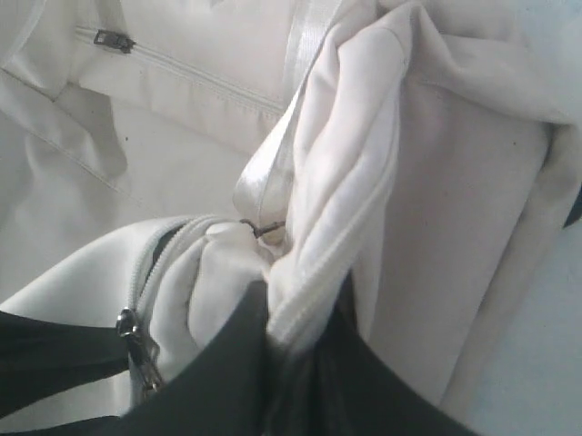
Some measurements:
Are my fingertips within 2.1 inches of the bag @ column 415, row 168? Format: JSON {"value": false}
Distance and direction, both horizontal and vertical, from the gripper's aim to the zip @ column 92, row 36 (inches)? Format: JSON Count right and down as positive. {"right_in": -5.5, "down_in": -2.7}
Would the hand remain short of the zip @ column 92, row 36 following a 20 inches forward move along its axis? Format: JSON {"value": false}
